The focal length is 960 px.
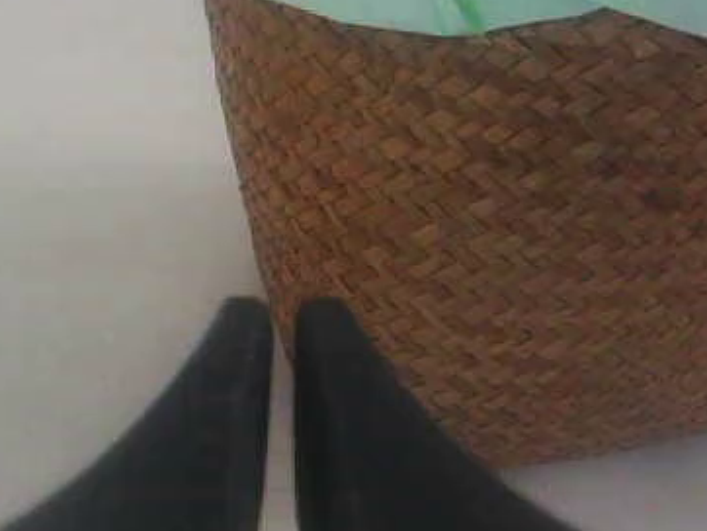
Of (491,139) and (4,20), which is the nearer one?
(491,139)

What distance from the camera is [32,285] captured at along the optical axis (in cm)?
40.3

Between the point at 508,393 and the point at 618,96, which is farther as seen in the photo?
the point at 508,393

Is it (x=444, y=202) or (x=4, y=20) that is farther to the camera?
(x=4, y=20)

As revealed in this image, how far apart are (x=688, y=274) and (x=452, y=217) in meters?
0.071

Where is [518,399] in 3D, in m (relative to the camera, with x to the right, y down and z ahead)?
(0.051, 0.041, 0.311)

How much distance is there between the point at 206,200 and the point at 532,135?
246mm

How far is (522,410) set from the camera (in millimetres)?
315

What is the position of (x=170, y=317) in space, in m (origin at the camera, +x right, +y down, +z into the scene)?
(-0.074, 0.021, 0.392)

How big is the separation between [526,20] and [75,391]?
228 millimetres

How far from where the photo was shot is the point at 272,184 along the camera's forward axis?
0.293m

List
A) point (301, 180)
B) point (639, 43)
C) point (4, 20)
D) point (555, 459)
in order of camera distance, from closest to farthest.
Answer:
point (639, 43) < point (301, 180) < point (555, 459) < point (4, 20)

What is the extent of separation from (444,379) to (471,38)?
123 millimetres

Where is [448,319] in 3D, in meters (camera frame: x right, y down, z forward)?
(0.028, 0.015, 0.288)

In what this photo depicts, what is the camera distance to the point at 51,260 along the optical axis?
1.363 ft

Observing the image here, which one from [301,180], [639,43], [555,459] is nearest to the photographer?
[639,43]

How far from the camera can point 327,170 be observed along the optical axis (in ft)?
0.880

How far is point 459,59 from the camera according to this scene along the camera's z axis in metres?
0.225

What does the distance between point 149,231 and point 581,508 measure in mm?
215

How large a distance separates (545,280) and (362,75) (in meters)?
0.081

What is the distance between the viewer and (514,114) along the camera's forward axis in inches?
9.18

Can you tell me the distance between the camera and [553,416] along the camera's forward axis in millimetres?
320

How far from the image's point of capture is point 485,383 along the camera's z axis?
306 mm
